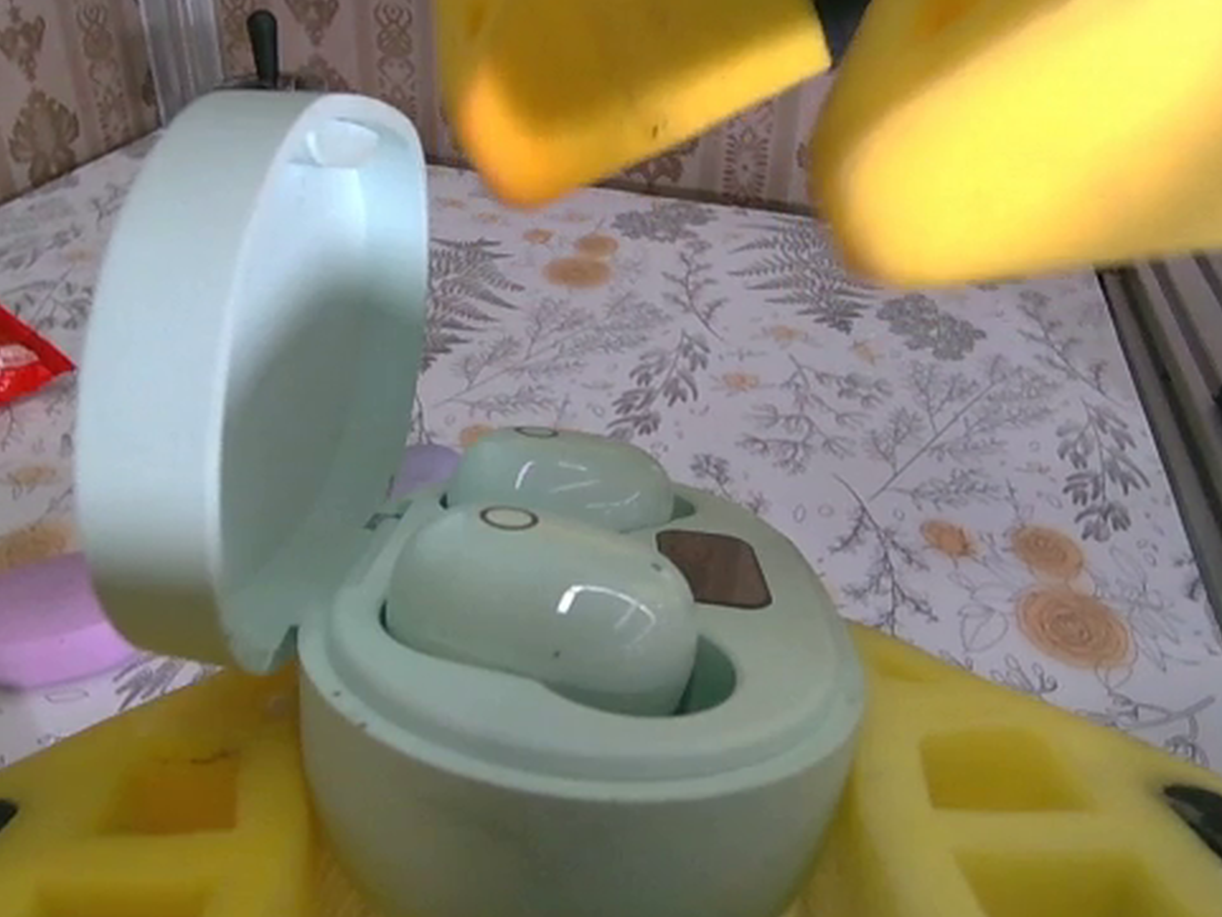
Input: right or left: where does the lid at (179, 466) have to go to get to the earbud at (555, 600)?
Output: right
Input: Compared with the mint charging case at (207, 356), is the earbud at (555, 600) further right or left in the photo?
Output: right
Input: To get the earbud at (555, 600) onto the mint charging case at (207, 356), is the required image direction down or up?
Output: up
